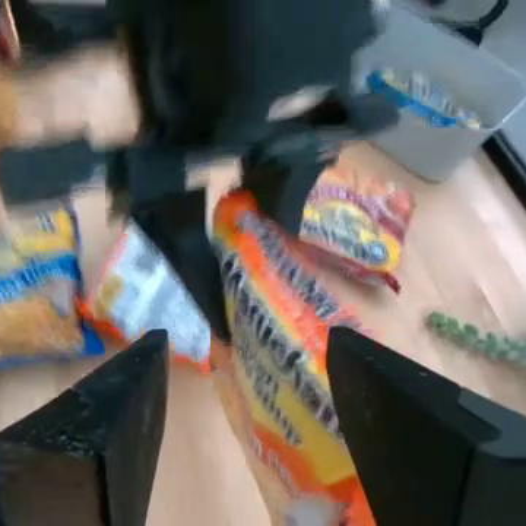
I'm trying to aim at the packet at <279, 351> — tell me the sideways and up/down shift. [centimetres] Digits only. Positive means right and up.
[1.5, -2.5]
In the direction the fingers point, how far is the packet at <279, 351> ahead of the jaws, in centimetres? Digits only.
4.0
